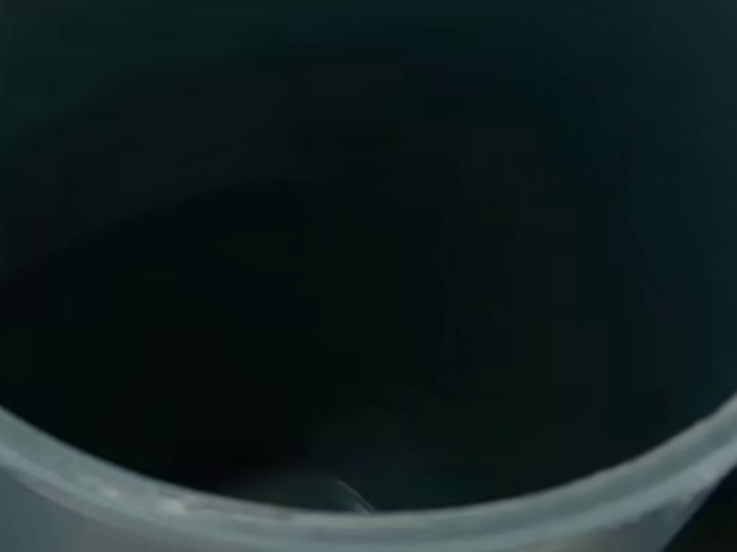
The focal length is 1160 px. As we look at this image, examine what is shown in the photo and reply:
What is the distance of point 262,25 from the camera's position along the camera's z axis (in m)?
0.127

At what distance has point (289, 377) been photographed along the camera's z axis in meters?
0.171

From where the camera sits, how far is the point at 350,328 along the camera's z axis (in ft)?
0.528

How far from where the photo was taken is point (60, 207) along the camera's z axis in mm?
132

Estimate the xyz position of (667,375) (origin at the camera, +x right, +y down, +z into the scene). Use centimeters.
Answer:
(2.7, 0.9, 11.6)

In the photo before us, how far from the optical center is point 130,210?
14.1cm

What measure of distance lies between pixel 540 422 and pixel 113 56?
0.066 meters

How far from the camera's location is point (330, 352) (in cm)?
16.6

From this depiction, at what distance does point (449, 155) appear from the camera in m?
0.136

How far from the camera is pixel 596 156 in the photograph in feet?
0.400

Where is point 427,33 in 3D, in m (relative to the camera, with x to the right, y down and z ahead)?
(0.006, -0.026, 0.127)

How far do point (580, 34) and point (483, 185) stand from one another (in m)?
0.024

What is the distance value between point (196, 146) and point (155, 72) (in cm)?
1.3

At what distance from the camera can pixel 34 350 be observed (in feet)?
0.474

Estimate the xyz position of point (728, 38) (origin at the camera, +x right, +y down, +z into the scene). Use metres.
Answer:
(0.029, -0.020, 0.103)
